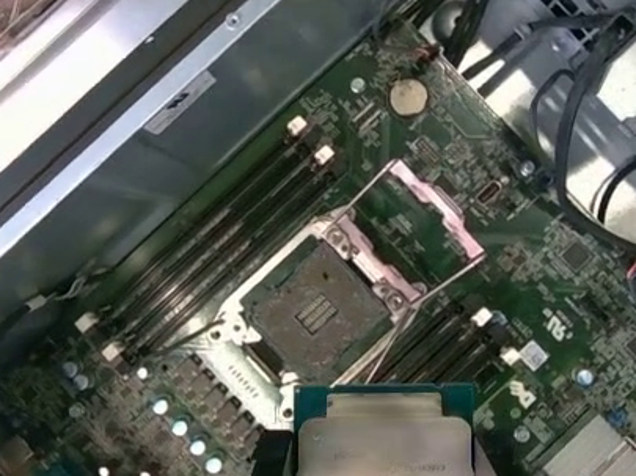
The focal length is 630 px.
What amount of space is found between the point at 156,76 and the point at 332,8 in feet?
0.332

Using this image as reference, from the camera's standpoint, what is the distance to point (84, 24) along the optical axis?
36.4 centimetres

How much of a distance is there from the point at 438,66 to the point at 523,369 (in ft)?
0.550

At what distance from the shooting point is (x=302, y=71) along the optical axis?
30.7cm

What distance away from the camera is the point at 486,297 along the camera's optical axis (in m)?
0.328

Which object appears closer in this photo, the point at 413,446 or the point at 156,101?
the point at 413,446

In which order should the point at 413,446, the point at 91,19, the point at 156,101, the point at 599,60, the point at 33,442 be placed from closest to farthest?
the point at 413,446, the point at 156,101, the point at 599,60, the point at 33,442, the point at 91,19

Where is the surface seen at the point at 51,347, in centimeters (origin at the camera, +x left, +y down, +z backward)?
(14.2, 5.8, -34.0)

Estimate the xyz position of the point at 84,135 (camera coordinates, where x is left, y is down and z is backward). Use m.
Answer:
(0.069, -0.030, -0.187)

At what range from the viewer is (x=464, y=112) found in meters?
0.329

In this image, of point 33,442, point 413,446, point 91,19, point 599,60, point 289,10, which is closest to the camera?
point 413,446

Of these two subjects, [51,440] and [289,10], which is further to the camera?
[51,440]

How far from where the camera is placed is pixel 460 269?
32.8 centimetres

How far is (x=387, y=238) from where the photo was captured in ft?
1.083

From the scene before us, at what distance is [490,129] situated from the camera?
1.077 feet

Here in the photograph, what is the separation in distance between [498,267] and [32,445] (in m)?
0.253

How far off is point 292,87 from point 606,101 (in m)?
0.150

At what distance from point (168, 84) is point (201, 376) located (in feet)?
0.605

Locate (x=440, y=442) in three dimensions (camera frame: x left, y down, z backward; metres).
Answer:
(-0.030, 0.050, -0.154)

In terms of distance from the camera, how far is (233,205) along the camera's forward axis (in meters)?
0.332

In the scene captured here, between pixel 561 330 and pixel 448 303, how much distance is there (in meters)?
0.062

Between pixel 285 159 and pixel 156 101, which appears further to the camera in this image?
pixel 285 159

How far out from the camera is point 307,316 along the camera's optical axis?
0.329 meters
